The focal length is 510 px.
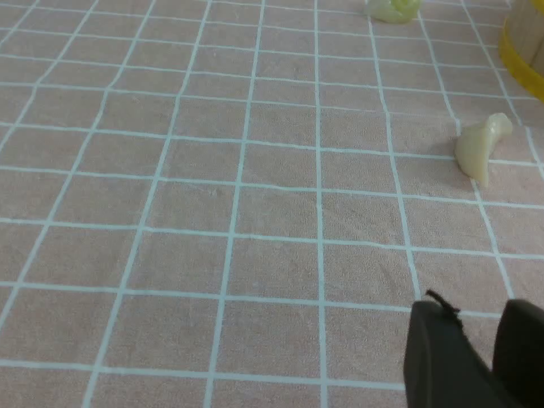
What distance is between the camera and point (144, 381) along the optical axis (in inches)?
8.40

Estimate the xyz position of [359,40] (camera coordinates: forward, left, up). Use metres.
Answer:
(0.436, -0.074, 0.139)

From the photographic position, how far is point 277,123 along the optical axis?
0.345 metres

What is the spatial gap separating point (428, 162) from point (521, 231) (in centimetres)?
6.9

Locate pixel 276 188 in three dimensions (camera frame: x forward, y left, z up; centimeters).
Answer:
(30.1, -0.3, 0.9)

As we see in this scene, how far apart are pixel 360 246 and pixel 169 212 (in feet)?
0.347

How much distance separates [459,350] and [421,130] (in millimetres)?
278

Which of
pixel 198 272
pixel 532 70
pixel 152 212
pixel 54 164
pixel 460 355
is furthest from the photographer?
pixel 532 70

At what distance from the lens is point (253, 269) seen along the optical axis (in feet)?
0.847

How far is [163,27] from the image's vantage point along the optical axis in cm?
43.0

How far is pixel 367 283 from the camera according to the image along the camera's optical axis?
25.6cm

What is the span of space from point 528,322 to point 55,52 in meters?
0.386

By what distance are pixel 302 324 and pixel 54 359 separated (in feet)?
0.356

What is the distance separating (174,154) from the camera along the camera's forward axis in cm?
31.6

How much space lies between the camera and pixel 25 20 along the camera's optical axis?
0.424 meters

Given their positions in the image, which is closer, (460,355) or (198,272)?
(460,355)

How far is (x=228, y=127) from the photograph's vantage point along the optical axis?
34.0 centimetres

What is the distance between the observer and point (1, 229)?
267 mm

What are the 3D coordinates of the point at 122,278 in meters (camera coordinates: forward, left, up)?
(0.249, 0.073, -0.036)

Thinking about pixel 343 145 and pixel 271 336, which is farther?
pixel 343 145

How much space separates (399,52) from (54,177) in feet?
0.938

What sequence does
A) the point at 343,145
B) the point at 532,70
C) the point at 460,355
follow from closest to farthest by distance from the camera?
the point at 460,355, the point at 343,145, the point at 532,70

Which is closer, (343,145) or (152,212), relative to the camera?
(152,212)
